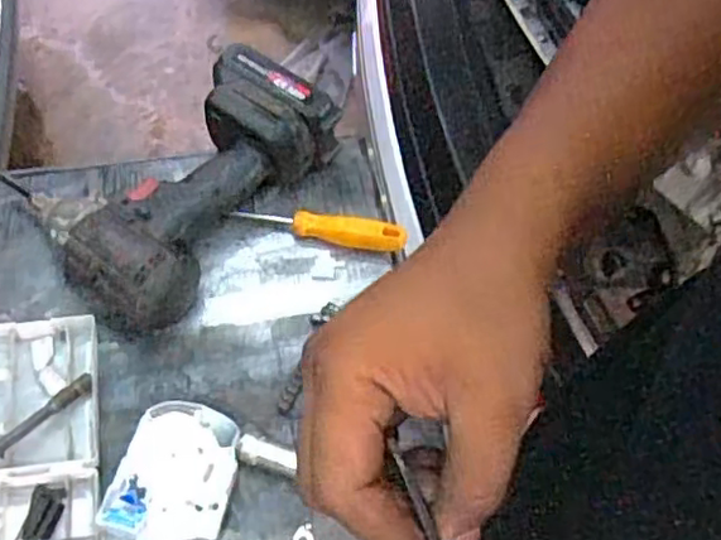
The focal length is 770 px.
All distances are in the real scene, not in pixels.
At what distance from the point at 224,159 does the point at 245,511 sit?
0.251m

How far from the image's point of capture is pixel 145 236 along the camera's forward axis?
542 millimetres

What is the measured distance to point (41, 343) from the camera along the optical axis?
0.546m

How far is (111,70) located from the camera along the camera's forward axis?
175.8 centimetres

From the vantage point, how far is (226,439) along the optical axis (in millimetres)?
510

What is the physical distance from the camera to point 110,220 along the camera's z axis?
540mm

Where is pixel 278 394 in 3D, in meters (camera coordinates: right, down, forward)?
(-0.060, 0.087, 0.552)

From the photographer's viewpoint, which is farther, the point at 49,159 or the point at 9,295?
the point at 49,159

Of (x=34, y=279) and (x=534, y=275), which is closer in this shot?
(x=534, y=275)

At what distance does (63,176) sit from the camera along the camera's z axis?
0.618 m

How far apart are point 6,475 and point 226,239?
23.0cm

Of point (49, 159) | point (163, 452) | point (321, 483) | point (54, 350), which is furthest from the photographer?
point (49, 159)

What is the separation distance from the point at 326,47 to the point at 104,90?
522 mm

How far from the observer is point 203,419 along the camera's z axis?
51.1 cm

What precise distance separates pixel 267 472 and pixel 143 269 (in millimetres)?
161

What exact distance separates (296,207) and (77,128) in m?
1.184

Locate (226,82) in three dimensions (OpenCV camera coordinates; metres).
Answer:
(-0.107, -0.148, 0.597)

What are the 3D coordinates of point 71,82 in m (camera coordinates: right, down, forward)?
(-0.660, -0.426, 1.699)

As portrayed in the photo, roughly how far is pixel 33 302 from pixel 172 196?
5.19 inches

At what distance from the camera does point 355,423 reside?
28.5 cm

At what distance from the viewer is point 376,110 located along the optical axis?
1693 mm

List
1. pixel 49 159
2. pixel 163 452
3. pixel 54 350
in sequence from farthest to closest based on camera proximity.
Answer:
pixel 49 159 > pixel 54 350 > pixel 163 452

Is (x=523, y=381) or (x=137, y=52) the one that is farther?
(x=137, y=52)
